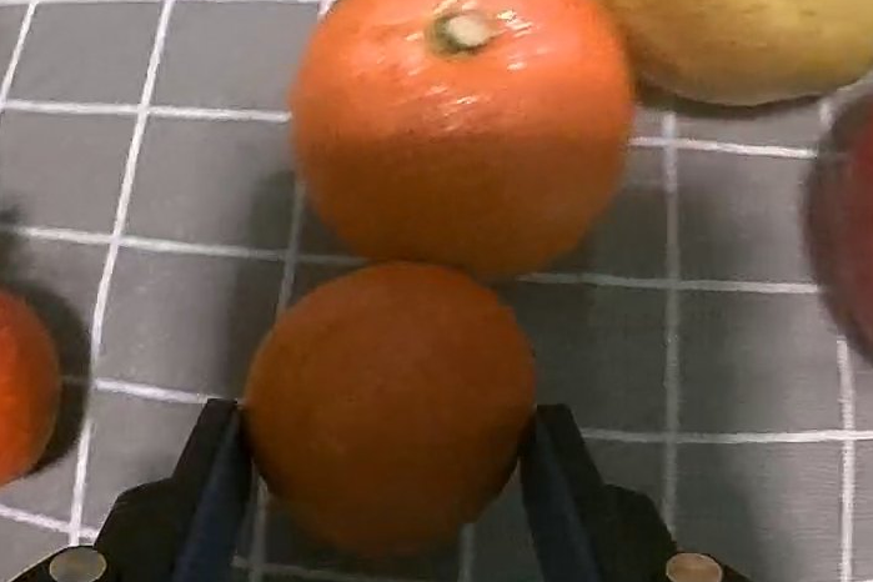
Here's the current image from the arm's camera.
> Set the gripper width for the small orange at pixel (392, 385): how wide is it? Answer in inches. Digits only.
1.7
